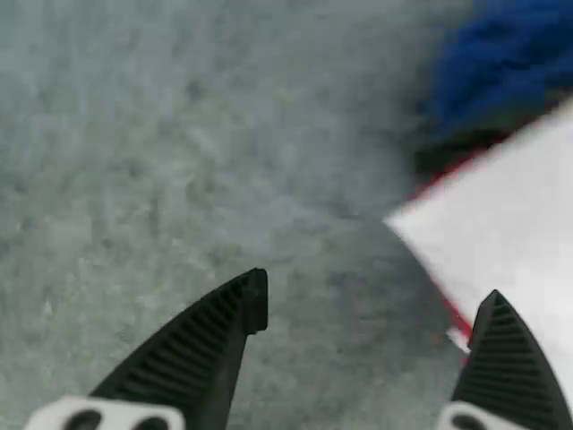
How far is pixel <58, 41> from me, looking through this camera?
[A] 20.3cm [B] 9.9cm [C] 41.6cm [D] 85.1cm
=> [A] 20.3cm
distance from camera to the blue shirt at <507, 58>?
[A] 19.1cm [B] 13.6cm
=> [A] 19.1cm
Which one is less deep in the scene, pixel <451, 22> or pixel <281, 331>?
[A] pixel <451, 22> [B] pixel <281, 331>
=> [A] pixel <451, 22>
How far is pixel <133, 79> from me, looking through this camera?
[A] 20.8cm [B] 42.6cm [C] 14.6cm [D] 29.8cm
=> [A] 20.8cm
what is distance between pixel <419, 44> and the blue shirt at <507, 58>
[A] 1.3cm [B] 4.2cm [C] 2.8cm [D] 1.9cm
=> [B] 4.2cm
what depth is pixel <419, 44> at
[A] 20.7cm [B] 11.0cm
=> [A] 20.7cm
